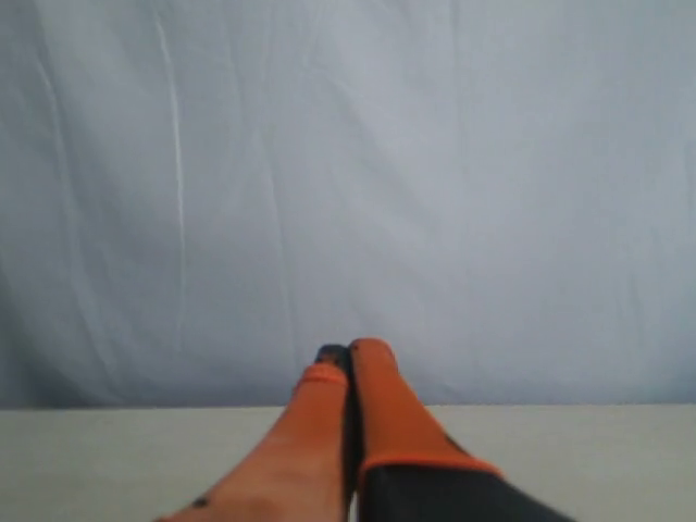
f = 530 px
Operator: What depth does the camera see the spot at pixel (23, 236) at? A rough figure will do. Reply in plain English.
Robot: The distance from the camera to the spot at pixel (23, 236) is 738 mm.
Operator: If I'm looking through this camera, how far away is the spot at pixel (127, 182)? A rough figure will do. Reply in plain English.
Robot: The camera is separated from the spot at pixel (127, 182) by 706 mm.
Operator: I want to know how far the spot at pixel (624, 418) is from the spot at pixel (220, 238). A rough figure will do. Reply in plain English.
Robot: In the real scene, the spot at pixel (624, 418) and the spot at pixel (220, 238) are separated by 543 mm, point to point.
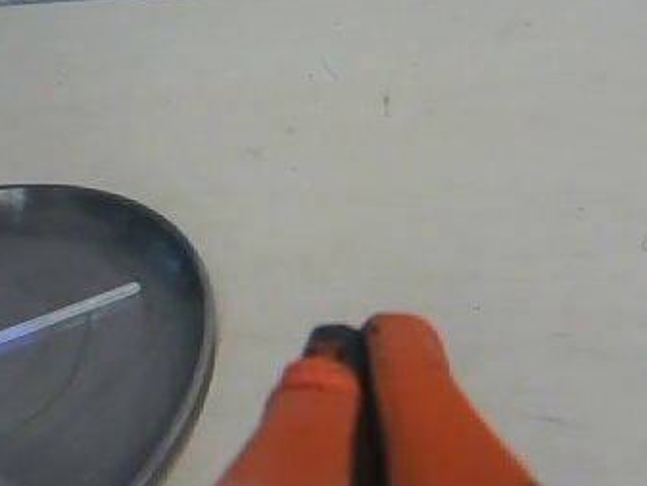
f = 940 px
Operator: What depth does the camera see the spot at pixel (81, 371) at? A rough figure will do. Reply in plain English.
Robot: The distance from the camera to the spot at pixel (81, 371) is 394 mm.
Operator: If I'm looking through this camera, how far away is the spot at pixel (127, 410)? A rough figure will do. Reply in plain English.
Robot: The camera is separated from the spot at pixel (127, 410) by 373 mm.
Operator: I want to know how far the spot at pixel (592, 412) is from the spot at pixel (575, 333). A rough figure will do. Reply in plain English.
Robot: In the real scene, the spot at pixel (592, 412) and the spot at pixel (575, 333) are separated by 39 mm, point to point.
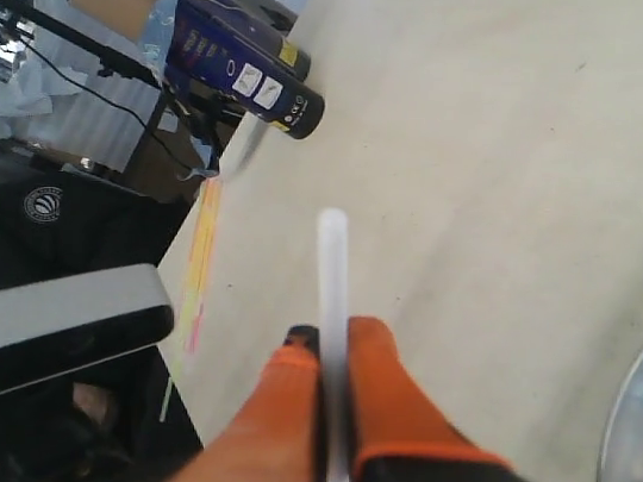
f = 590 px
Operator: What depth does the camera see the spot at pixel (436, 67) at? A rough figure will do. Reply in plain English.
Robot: The distance from the camera to the spot at pixel (436, 67) is 550 mm.
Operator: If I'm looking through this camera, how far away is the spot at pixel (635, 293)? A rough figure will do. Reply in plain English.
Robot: The camera is separated from the spot at pixel (635, 293) by 342 mm.
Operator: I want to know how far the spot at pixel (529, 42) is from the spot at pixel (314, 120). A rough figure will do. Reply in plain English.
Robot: In the real scene, the spot at pixel (529, 42) and the spot at pixel (314, 120) are separated by 269 mm, point to point.
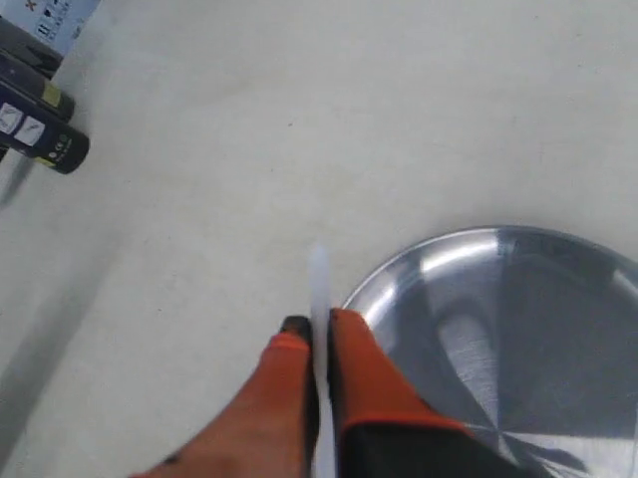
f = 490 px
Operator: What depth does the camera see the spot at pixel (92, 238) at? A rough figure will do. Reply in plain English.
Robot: The distance from the camera to the spot at pixel (92, 238) is 564 mm.
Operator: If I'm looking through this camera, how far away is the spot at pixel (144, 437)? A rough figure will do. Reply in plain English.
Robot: The camera is separated from the spot at pixel (144, 437) by 421 mm.
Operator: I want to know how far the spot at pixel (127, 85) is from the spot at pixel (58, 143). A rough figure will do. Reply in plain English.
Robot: In the real scene, the spot at pixel (127, 85) and the spot at pixel (58, 143) are separated by 117 mm, point to point.
